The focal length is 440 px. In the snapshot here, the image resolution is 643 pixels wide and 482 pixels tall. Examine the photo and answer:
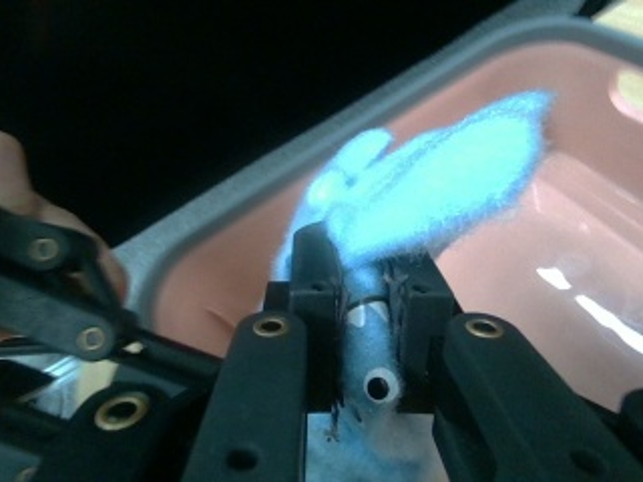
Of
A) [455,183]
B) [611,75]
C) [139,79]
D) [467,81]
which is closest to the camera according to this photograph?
[455,183]

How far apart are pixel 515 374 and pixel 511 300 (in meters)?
0.195

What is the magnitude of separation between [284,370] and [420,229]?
0.132 feet

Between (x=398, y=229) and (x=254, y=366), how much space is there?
4.1 cm

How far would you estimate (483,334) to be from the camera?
0.232 feet

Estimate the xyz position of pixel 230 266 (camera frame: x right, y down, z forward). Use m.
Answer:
(-0.056, 0.015, 0.266)

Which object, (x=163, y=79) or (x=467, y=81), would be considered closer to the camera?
(x=467, y=81)

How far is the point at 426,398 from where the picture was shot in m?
0.079

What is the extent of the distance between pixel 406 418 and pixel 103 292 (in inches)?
2.52

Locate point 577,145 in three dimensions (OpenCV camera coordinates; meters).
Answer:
(0.151, -0.056, 0.261)

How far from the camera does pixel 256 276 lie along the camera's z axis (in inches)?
10.89

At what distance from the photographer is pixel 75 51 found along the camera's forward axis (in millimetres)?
322

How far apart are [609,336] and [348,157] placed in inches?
6.91

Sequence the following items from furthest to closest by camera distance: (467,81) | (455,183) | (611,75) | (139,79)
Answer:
1. (139,79)
2. (467,81)
3. (611,75)
4. (455,183)

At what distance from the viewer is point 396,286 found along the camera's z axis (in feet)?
0.284

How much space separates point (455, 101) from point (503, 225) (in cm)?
8.0

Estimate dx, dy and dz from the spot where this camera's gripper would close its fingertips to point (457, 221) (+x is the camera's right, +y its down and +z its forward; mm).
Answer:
(20, -10, -31)

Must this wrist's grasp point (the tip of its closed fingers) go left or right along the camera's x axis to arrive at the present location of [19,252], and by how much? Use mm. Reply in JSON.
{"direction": "left", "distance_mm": 68}

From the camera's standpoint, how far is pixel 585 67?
0.225 m

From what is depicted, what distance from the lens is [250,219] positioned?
25.4 cm

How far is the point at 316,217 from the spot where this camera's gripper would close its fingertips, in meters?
0.014

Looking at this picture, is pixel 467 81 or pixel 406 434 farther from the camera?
pixel 467 81

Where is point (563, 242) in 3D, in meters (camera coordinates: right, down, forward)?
(0.135, 0.001, 0.246)

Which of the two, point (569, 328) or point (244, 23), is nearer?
point (569, 328)

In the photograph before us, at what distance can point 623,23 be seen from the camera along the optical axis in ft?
1.070

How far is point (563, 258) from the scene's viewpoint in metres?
0.241

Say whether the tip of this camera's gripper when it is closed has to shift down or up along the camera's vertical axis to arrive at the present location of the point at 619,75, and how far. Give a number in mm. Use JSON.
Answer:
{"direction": "up", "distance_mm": 85}
